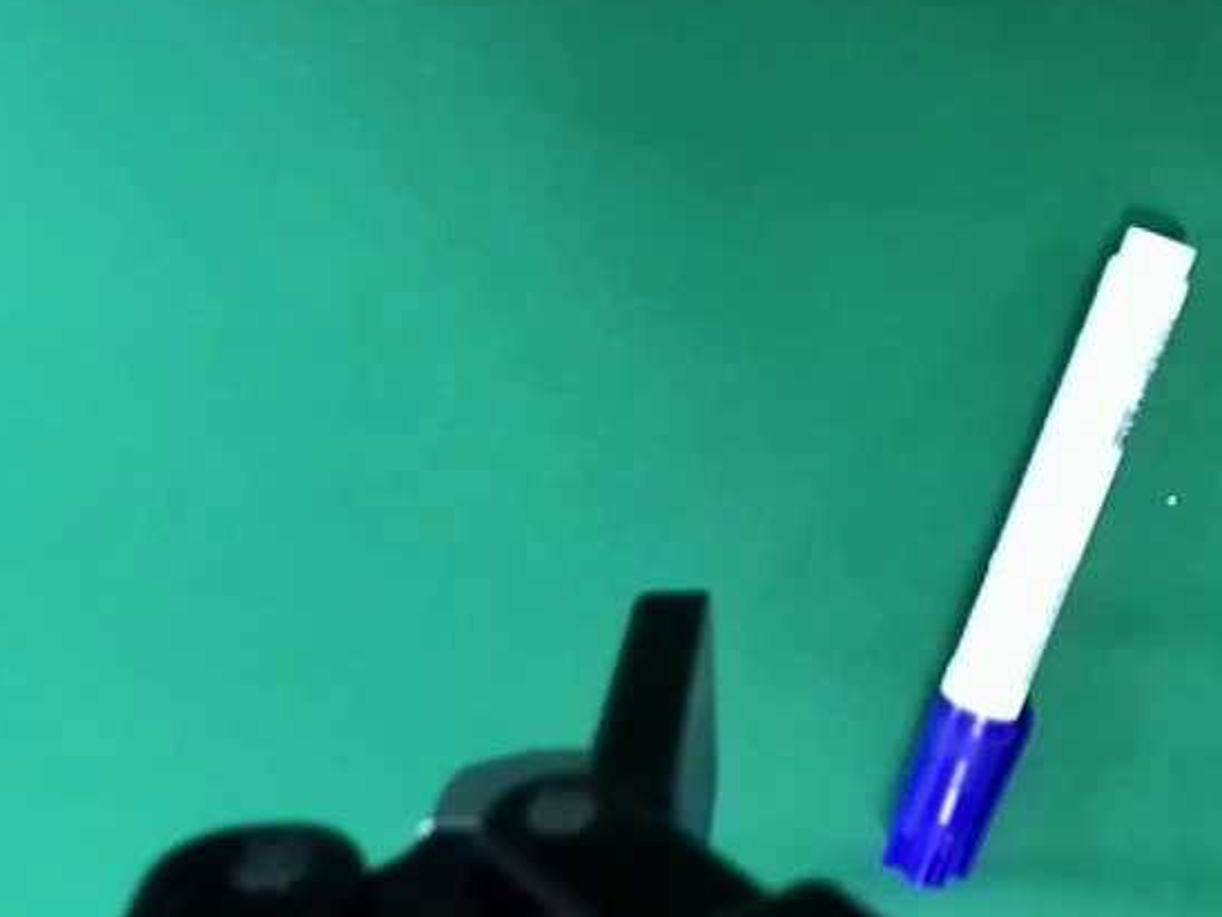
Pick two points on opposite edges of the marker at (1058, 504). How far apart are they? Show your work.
Physical size: about 13.3 cm
Edge pixels: (920, 885), (1156, 235)
Apparent size = sqrt((1156 - 920)^2 + (885 - 235)^2) = 692 px
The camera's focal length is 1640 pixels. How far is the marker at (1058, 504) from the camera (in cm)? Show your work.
Distance from the camera = focal length * physical size / apparent size = 1640 * 13.3 / 692 = 31.5 cm
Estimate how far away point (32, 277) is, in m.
0.304
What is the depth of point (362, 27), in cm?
29.5
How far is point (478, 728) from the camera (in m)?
0.323
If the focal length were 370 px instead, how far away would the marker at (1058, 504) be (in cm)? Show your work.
Distance from the camera = focal length * physical size / apparent size = 370 * 13.3 / 692 = 7.1 cm
